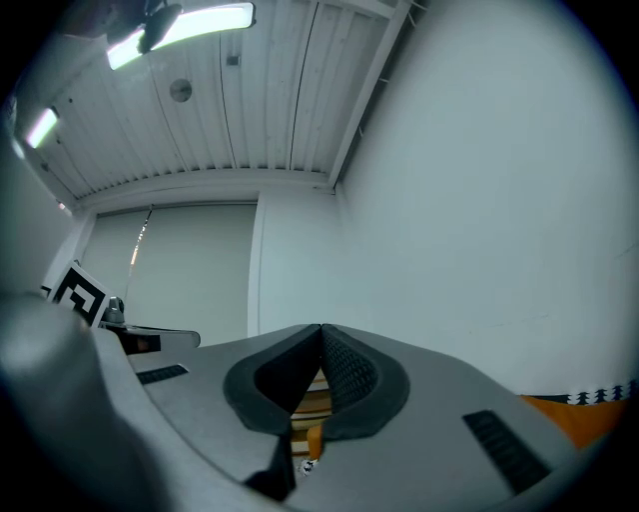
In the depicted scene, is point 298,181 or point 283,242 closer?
point 283,242

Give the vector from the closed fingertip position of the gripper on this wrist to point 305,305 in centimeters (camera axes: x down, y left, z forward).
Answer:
(43.1, 13.4, 125.3)

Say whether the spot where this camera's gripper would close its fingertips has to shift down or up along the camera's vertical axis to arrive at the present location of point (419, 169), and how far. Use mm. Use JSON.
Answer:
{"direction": "up", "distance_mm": 559}

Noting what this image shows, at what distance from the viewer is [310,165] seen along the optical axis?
5.965 feet

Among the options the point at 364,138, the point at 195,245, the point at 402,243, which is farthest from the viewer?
the point at 195,245

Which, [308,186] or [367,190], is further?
[308,186]

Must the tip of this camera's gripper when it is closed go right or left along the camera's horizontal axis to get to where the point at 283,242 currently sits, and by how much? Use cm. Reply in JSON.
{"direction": "left", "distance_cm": 38.0}

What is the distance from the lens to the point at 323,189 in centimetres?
194.5

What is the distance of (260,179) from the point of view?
1681mm

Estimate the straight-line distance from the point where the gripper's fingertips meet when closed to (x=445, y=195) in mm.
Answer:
881

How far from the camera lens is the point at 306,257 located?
1534 mm

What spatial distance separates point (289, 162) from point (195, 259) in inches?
64.56

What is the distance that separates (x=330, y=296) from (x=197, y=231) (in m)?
1.78

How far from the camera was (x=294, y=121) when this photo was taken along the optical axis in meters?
1.26

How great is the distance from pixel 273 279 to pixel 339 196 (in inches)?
49.70

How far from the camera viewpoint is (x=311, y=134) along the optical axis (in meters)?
1.42

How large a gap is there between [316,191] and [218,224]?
132.4 centimetres

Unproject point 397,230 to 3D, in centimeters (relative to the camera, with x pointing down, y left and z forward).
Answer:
(-15.8, -53.5, 96.5)

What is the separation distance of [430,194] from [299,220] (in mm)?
1305

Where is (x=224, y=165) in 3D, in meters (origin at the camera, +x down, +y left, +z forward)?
(-1.141, 1.244, 1.603)

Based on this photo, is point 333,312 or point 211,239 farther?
point 211,239

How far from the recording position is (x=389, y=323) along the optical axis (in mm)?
994

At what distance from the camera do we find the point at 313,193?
1.88 metres

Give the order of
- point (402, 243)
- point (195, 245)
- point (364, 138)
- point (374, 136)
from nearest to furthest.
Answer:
1. point (402, 243)
2. point (374, 136)
3. point (364, 138)
4. point (195, 245)

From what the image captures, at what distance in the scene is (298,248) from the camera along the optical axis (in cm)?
155.5

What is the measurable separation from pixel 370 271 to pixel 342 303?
43.1 cm

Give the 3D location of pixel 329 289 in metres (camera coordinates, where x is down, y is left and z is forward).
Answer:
(0.354, -0.097, 1.460)
